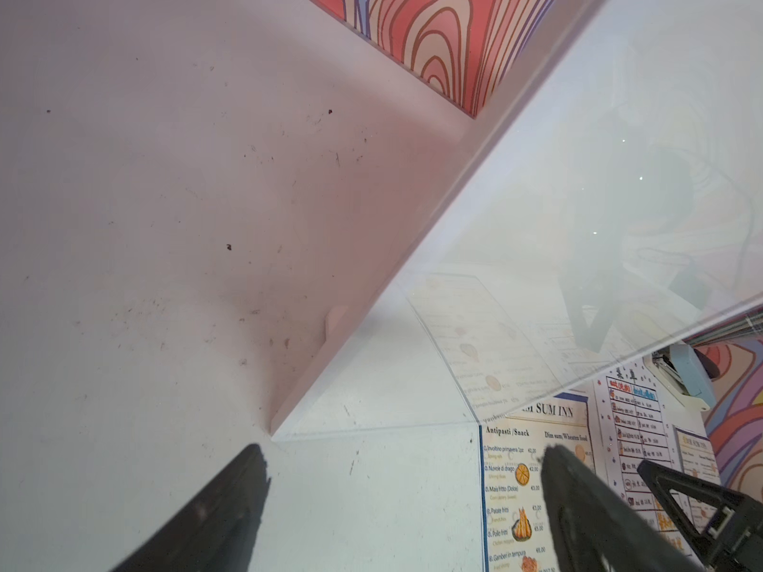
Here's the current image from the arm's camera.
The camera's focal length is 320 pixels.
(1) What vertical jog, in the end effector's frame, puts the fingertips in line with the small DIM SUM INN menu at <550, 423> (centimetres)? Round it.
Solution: down by 24
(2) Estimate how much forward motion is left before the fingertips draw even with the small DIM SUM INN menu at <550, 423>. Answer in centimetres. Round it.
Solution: 22
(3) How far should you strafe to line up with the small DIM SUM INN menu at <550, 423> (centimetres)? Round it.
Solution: right by 19
